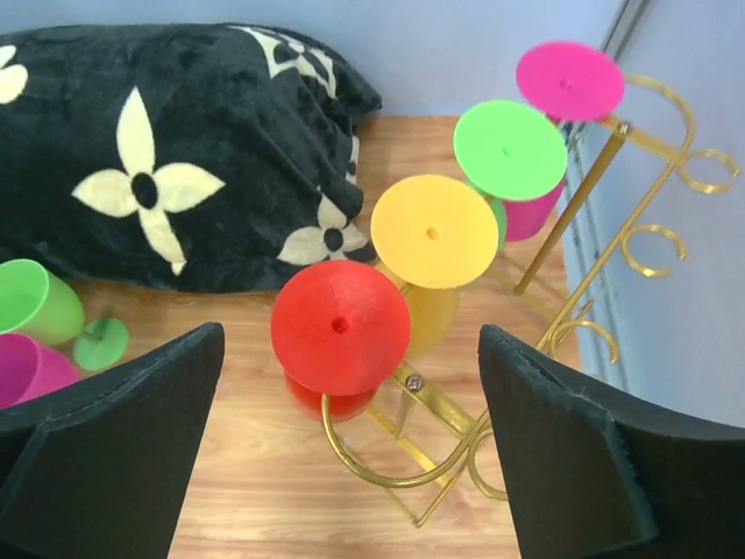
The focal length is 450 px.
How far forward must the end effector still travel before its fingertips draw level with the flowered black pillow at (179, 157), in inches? around 12.0in
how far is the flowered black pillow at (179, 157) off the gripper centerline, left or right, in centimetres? left: 18.5cm
